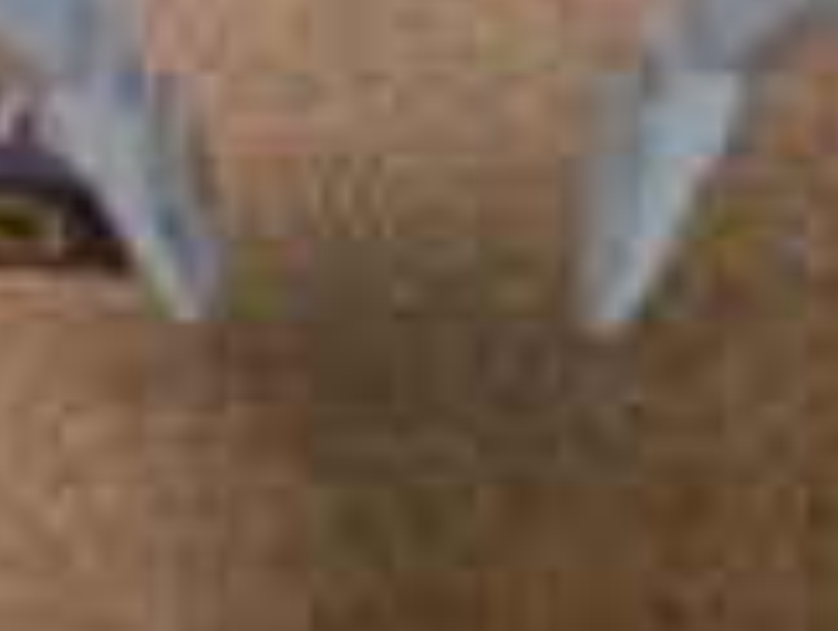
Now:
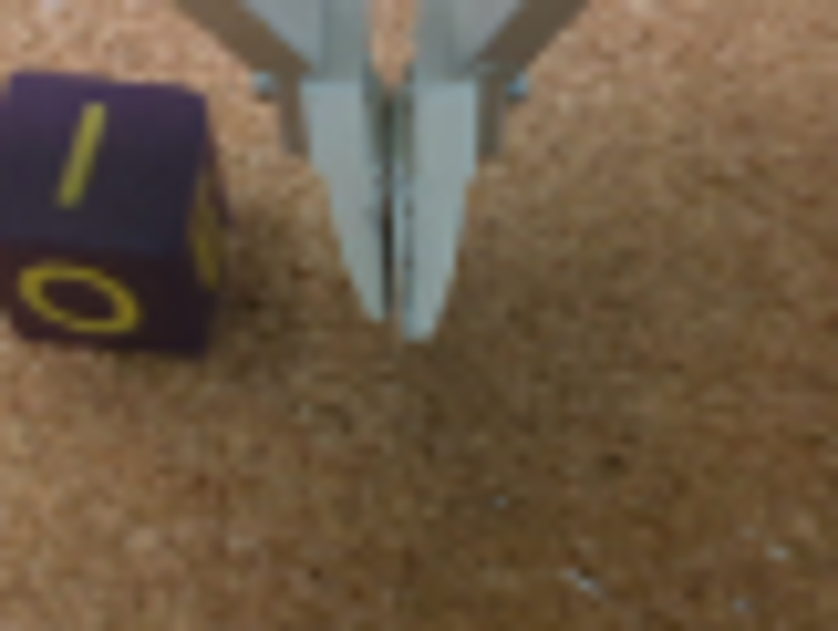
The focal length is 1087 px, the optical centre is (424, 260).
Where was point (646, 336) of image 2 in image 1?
[512, 242]
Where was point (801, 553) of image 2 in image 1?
[634, 414]
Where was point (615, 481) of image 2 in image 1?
[481, 363]
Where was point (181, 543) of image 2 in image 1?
[112, 426]
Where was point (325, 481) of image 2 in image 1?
[235, 372]
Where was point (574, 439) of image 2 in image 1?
[447, 330]
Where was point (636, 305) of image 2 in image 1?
[504, 216]
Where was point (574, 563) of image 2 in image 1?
[444, 430]
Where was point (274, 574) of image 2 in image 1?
[191, 448]
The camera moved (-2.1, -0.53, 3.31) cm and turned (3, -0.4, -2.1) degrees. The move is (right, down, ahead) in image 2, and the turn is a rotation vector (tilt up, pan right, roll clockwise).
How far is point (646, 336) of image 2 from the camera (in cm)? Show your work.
Same point in image 1: (512, 242)
Lens distortion: small
Corrected for the turn = (512, 242) rotated by (-3, 0.4, 2.1) degrees = (519, 302)
Parallax in x = 519 − 646 = -127 px
Pixels from centre = 519 − 424 = 95 px
Depth = (focal length × move right − pixels from centre × move ahead) / parallax = (1087 × (-2.1) − 95 × 3.31) / (-127) = (-2282.7 − 314.45) / (-127) = -2597.15 / (-127) = 20.4 cm
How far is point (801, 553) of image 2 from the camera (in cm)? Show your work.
Same point in image 1: (634, 414)
Lens distortion: small
Corrected for the turn = (634, 414) rotated by (-3, 0.4, 2.1) degrees = (637, 481)
Parallax in x = 637 − 801 = -164 px
Pixels from centre = 637 − 424 = 213 px
Depth = (focal length × move right − pixels from centre × move ahead) / parallax = (1087 × (-2.1) − 213 × 3.31) / (-164) = (-2282.7 − 705.03) / (-164) = -2987.73 / (-164) = 18.2 cm
